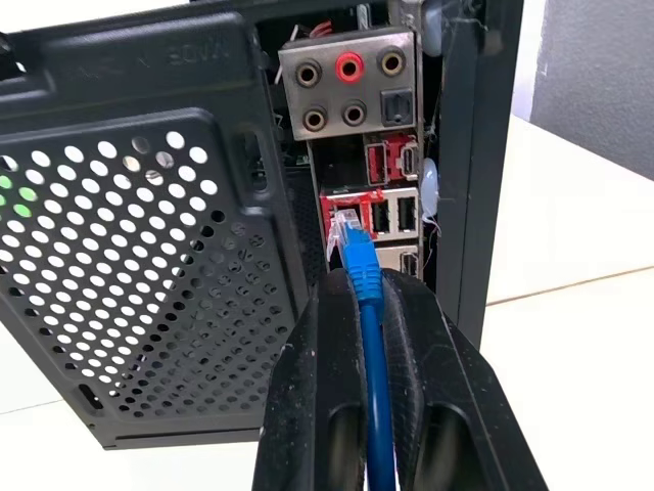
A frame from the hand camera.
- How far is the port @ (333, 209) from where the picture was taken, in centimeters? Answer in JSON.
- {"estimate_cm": 13.8}
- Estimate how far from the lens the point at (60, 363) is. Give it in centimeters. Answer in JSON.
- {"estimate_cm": 17.9}
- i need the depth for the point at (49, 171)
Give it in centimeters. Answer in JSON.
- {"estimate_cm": 12.6}
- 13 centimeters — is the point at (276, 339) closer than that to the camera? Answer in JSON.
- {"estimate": false}
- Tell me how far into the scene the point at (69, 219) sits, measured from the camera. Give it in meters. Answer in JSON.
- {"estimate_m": 0.136}
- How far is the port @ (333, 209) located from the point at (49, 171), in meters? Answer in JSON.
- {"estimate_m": 0.091}
